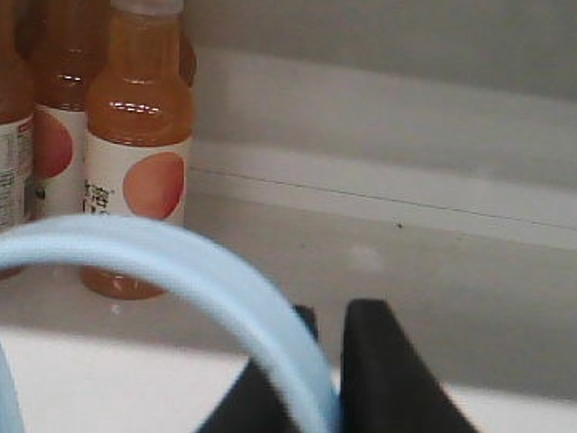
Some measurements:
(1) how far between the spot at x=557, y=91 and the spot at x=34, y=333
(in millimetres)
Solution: Approx. 412 mm
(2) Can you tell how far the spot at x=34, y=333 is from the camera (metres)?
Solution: Approx. 0.481 m
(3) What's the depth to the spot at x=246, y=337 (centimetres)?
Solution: Approx. 10.5 cm
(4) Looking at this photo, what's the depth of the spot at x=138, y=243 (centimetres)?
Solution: Approx. 11.0 cm
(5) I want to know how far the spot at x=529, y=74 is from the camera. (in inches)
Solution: Approx. 23.4 in
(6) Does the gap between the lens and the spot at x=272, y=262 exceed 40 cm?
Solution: Yes
